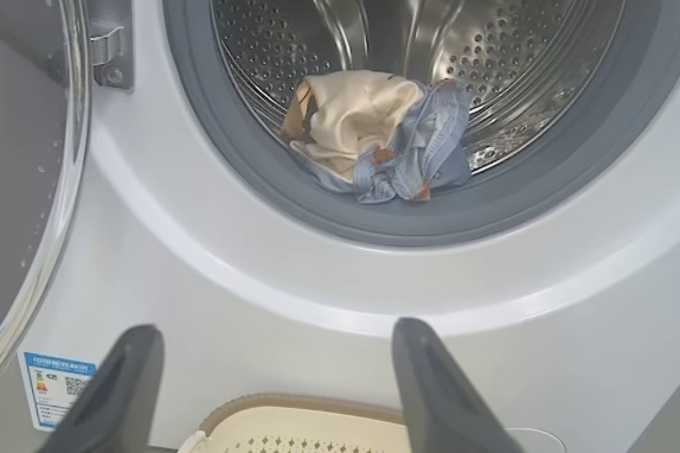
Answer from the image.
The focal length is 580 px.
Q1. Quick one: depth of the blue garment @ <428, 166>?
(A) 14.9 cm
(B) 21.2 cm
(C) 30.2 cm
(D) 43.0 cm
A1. D

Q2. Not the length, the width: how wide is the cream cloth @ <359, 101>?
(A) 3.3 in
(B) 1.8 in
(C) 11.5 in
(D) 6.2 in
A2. A

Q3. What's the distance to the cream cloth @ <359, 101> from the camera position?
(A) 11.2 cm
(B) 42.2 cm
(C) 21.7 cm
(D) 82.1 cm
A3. B

